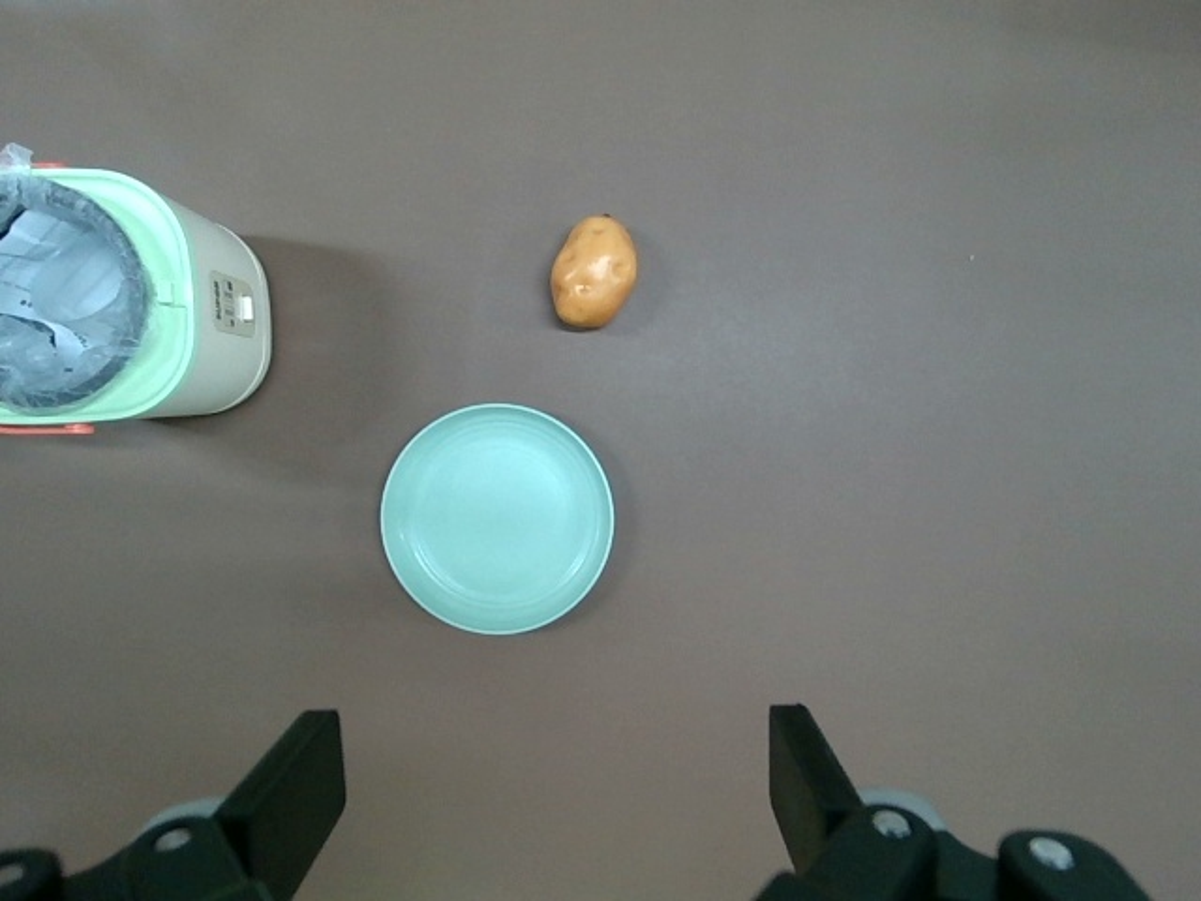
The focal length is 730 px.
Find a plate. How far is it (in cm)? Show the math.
Pixel: (498, 517)
Opposite edges: (380, 519), (614, 519)
Apparent size = 614 - 380 = 234 px
Actual size: about 20.0 cm
Depth = focal length * actual size / apparent size = 730 * 20.0 / 234 = 62.4 cm
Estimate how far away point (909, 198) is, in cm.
63.4
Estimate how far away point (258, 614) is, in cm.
63.9
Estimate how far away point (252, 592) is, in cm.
63.7
